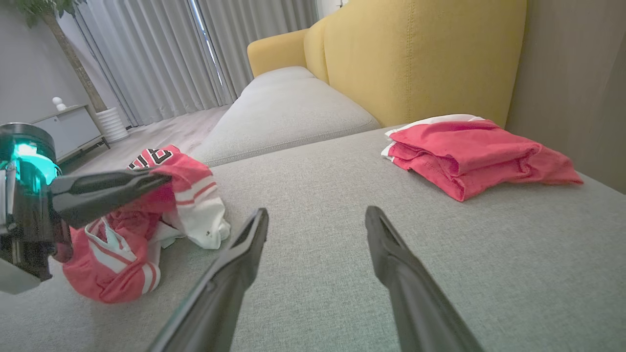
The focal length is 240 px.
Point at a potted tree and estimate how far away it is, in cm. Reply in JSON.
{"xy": [78, 64], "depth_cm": 244.1}
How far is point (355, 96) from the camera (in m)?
0.940
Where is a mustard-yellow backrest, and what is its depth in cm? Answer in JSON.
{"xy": [420, 54], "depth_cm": 51.8}
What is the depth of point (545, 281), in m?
0.167
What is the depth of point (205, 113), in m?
3.165
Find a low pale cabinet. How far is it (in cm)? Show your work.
Pixel: (68, 129)
Edges: (60, 111), (77, 152)
Size in pixels = √((77 - 60)² + (152 - 111)²) = 44 px
Real size ≈ 38.0 cm
Distance from the camera = focal length × real size / size in pixels = 240 × 38.0 / 44 = 207.3 cm
